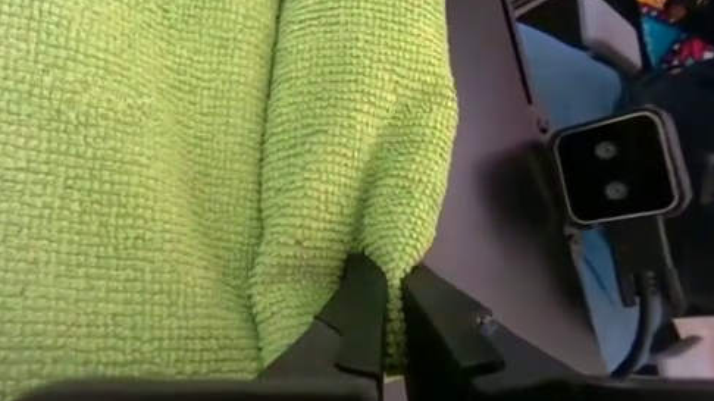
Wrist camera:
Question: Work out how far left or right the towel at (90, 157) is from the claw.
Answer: left 60 mm

